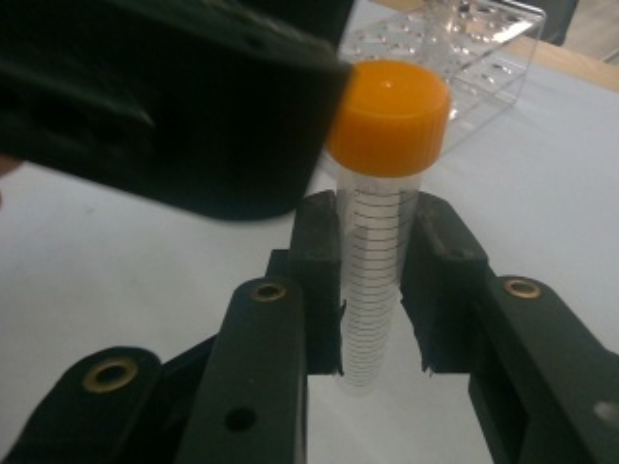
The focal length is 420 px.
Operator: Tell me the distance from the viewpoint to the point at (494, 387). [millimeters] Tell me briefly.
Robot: In camera coordinates, the point at (494, 387) has a depth of 69 millimeters.
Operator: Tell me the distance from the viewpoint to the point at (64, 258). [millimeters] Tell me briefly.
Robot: In camera coordinates, the point at (64, 258) has a depth of 249 millimeters.
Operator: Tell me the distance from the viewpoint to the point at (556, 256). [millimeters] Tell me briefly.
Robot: In camera coordinates, the point at (556, 256) has a depth of 229 millimeters.
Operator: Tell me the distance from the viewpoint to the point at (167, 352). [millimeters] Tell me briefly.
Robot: In camera coordinates, the point at (167, 352) has a depth of 204 millimeters.
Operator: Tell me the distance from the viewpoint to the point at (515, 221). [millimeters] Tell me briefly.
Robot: In camera coordinates, the point at (515, 221) has a depth of 249 millimeters.
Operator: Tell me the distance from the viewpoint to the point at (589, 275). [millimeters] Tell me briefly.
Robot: In camera coordinates, the point at (589, 275) has a depth of 219 millimeters.
